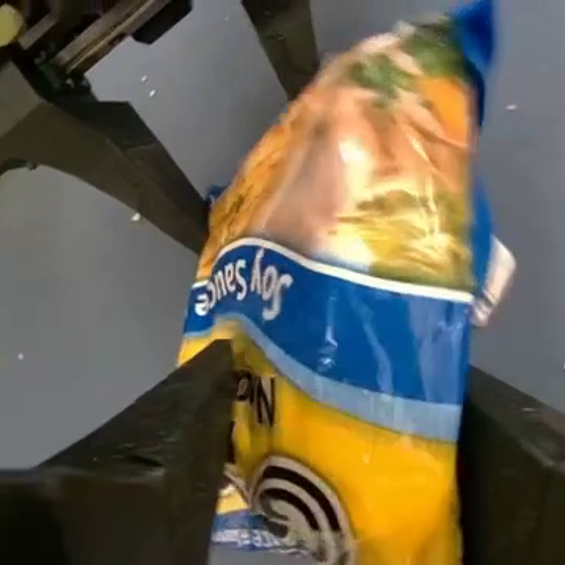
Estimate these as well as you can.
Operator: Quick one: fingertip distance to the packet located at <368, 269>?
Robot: The gap between the jaw tips and the packet located at <368, 269> is about 3.7 cm.
